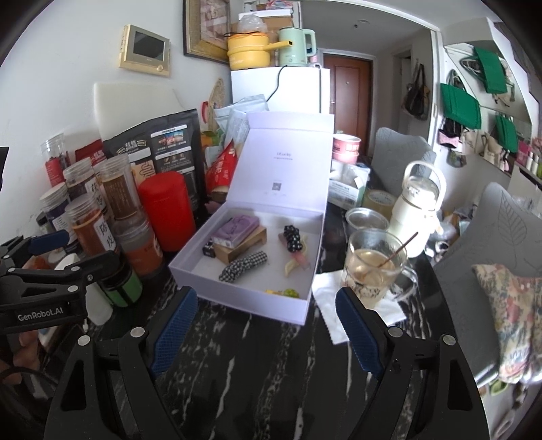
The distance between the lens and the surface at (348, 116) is 3.234 meters.
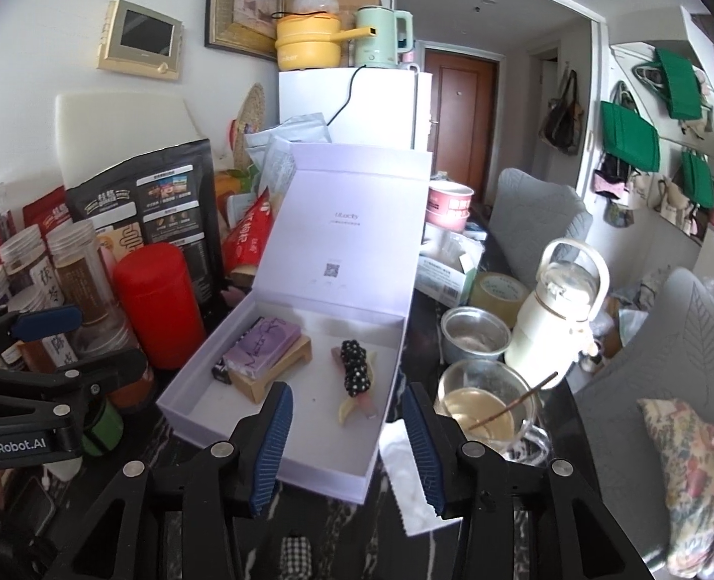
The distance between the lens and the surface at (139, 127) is 0.424 meters.
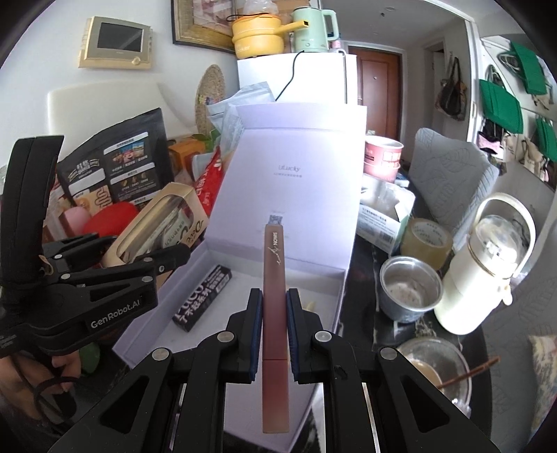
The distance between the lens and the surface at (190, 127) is 0.575 meters.
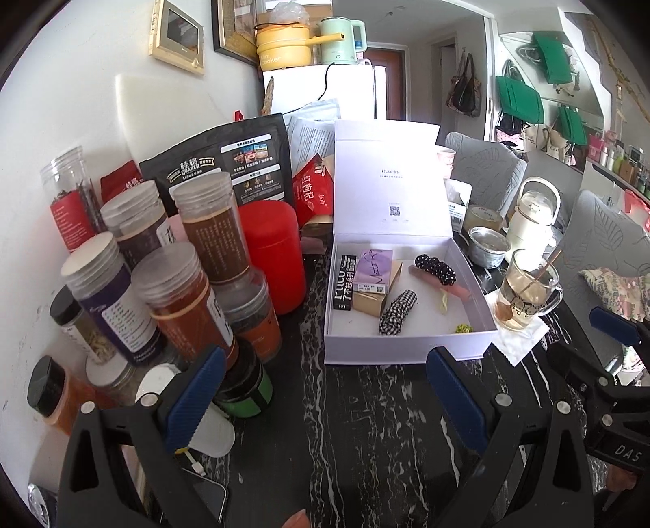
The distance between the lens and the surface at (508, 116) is 1.230 meters.
